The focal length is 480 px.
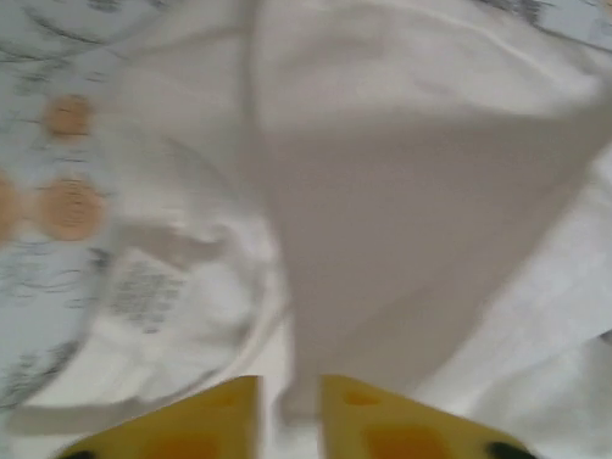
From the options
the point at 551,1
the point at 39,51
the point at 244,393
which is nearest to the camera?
the point at 244,393

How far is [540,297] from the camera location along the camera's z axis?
0.21m

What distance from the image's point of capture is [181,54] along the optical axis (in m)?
0.20

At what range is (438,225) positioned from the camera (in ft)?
0.70

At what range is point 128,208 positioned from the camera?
0.20 meters

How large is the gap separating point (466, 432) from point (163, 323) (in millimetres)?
158

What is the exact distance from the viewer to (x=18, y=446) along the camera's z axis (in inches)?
7.76

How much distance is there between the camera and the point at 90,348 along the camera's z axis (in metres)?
0.20

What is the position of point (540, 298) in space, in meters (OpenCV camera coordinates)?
(0.102, 0.030, 0.212)

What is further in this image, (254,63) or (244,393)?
(254,63)

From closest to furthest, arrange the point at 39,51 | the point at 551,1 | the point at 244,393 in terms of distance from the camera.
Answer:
the point at 244,393 → the point at 39,51 → the point at 551,1

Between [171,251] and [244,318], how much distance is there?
4.3 centimetres

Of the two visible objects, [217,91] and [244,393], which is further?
[217,91]

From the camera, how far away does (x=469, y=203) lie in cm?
21.3

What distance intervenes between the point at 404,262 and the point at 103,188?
0.13 metres

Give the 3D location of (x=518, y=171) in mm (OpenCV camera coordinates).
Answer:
(94, -26, 215)

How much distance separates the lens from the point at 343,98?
0.21m

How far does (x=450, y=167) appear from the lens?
212 mm

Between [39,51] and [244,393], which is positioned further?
[39,51]

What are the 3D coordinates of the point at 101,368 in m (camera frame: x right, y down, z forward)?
(-0.088, 0.060, 0.200)

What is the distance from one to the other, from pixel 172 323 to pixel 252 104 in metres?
0.10

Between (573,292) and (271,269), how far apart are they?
0.13 metres

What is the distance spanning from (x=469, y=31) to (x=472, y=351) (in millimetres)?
140
